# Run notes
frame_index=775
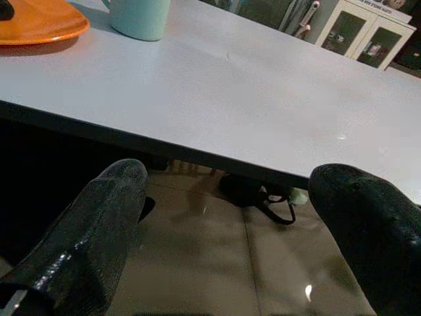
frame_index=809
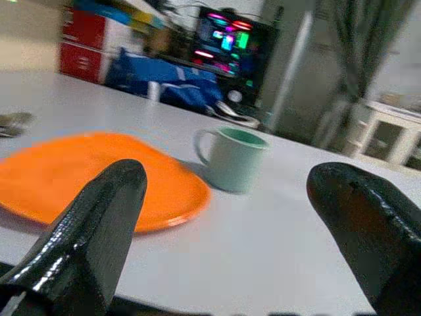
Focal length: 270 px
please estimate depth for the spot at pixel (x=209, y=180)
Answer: Roughly 40.8 cm
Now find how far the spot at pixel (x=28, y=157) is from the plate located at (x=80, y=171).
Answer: Roughly 6.1 cm
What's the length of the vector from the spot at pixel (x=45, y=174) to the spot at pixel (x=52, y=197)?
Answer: Roughly 4.8 cm
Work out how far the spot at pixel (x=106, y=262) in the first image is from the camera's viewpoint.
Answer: Roughly 6.5 cm
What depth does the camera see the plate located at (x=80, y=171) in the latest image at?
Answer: Roughly 32.8 cm
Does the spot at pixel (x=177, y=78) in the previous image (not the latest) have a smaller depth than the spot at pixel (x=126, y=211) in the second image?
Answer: Nope
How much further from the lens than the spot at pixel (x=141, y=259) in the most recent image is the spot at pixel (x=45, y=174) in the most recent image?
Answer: Roughly 7.3 cm
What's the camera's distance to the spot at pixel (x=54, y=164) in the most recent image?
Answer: Roughly 32.4 cm
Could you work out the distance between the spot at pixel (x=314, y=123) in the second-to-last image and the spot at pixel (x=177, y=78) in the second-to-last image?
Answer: Roughly 18.0 cm
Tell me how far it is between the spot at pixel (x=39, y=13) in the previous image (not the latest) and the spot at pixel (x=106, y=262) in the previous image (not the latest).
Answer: Roughly 35.3 cm
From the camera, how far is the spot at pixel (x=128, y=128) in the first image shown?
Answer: Roughly 21.0 cm
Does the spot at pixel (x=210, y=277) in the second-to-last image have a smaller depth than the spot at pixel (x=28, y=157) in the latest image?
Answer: Nope
